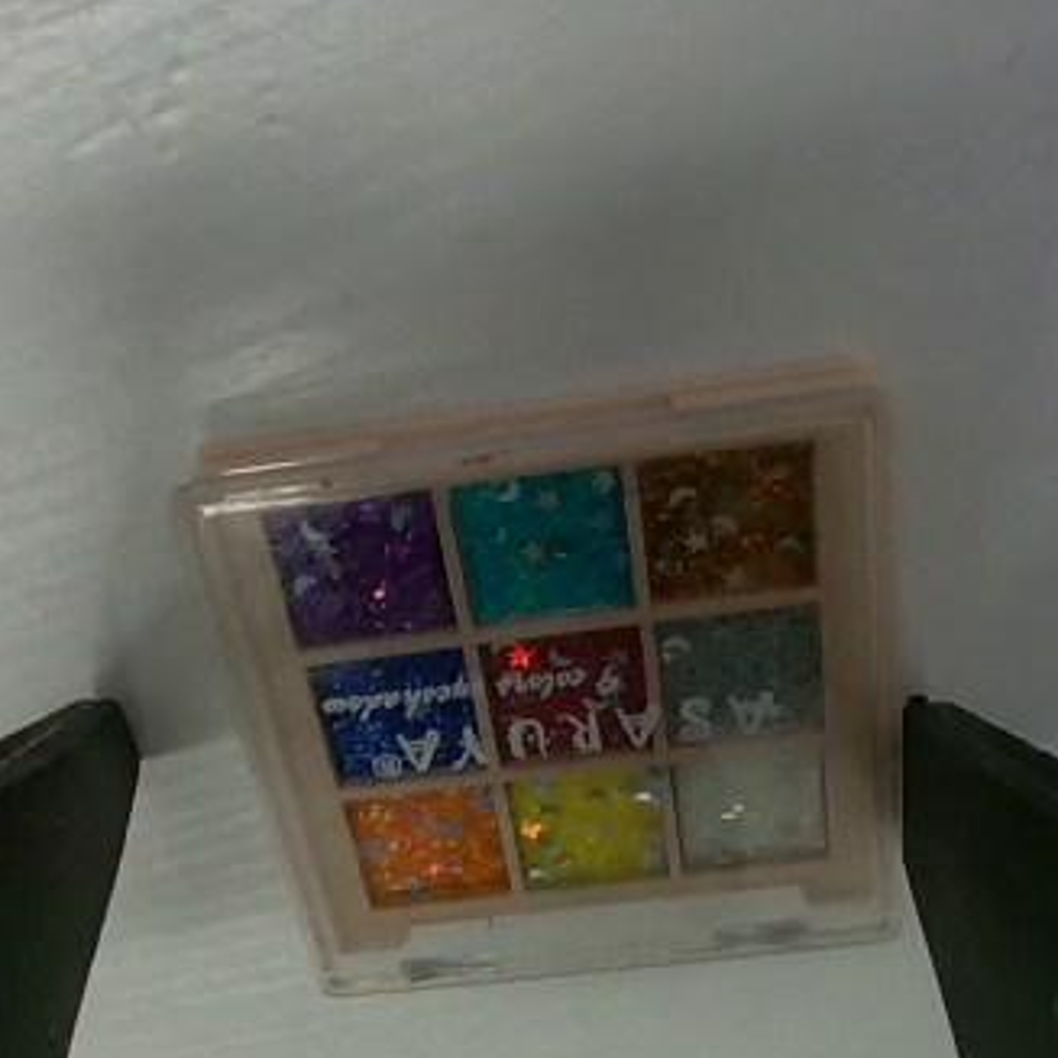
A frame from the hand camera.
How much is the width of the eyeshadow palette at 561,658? 7.2 centimeters
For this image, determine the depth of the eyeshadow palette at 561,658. 13.4 centimeters
